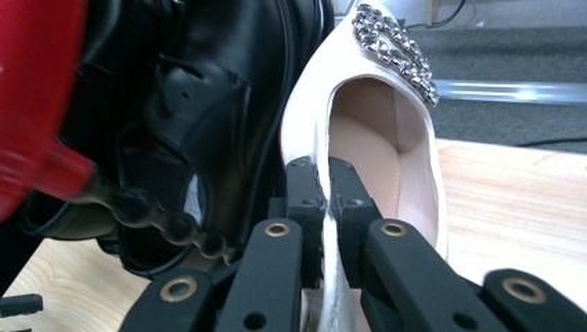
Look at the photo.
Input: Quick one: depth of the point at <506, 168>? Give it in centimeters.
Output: 32.9 cm.
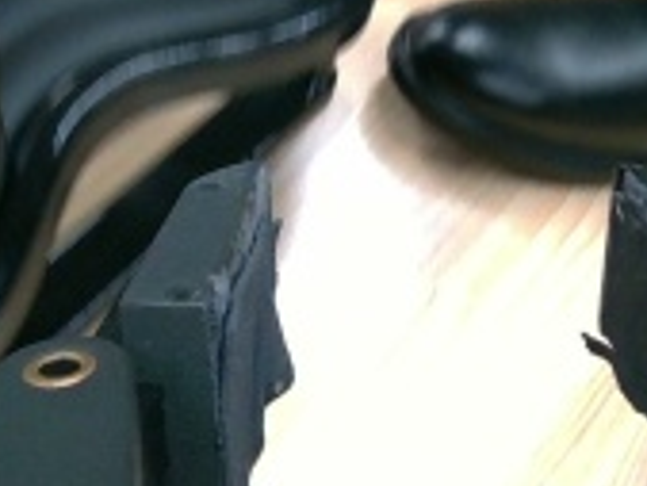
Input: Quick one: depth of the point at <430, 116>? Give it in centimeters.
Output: 36.4 cm.
